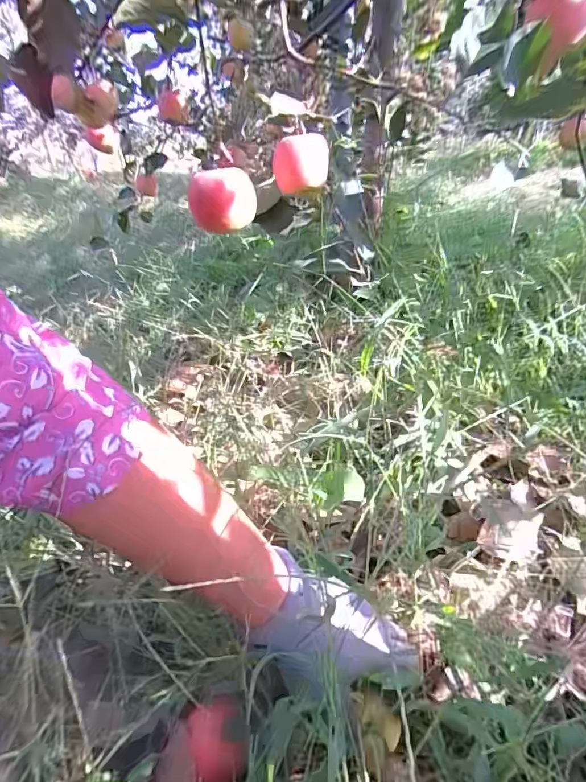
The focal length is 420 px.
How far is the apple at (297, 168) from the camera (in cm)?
47.6
